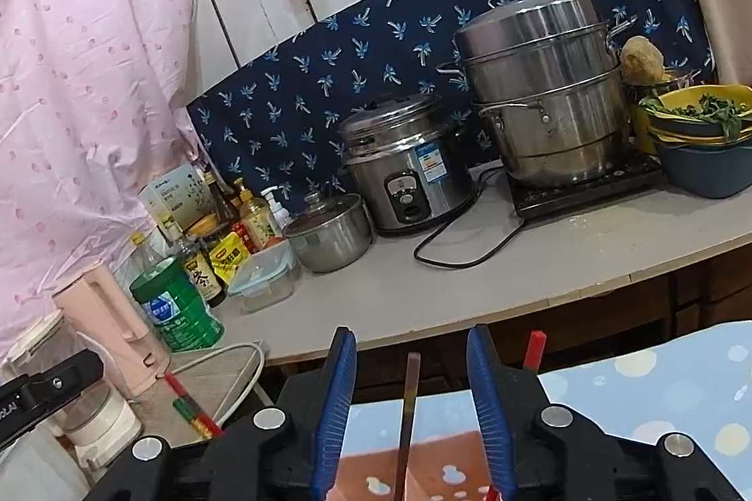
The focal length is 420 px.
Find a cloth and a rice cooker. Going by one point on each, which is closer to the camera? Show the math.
Cloth: at (72, 121), depth: about 70.8 cm
Rice cooker: at (402, 157), depth: about 78.8 cm
Depths: 70.8 < 78.8
Closer to the camera: cloth
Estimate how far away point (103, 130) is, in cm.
80.0
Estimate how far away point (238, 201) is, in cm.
104.9
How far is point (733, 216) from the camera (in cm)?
48.2
